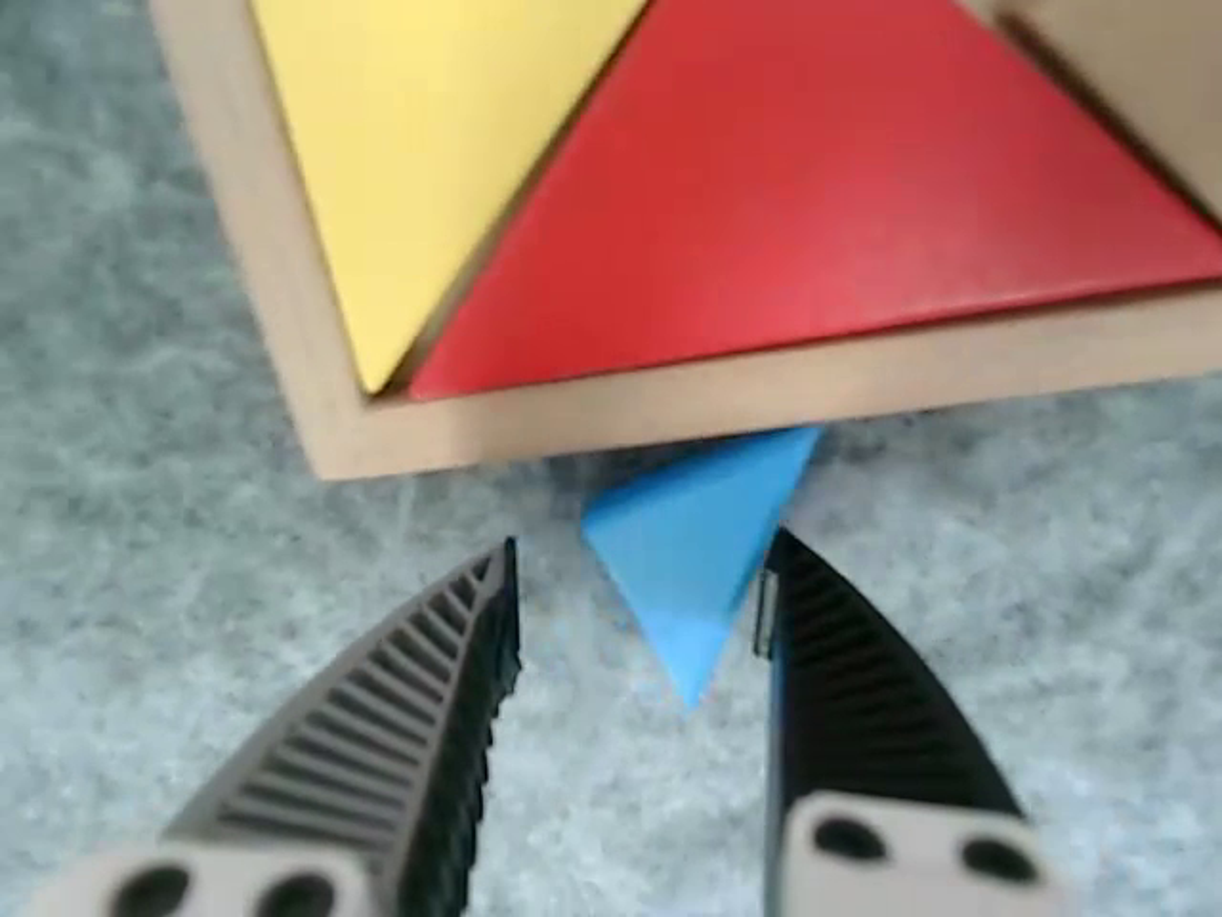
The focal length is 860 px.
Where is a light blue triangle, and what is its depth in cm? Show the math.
Location: (701, 535)
Edge pixels: (599, 496), (754, 567)
Size in pixels = √((754 − 599)² + (567 − 496)²) = 170 px
Real size ≈ 2.4 cm
Depth = focal length × real size ÷ size in pixels = 860 × 2.4 ÷ 170 = 12.1 cm
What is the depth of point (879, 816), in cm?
7.5
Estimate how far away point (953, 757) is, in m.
0.084
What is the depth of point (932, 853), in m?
0.071
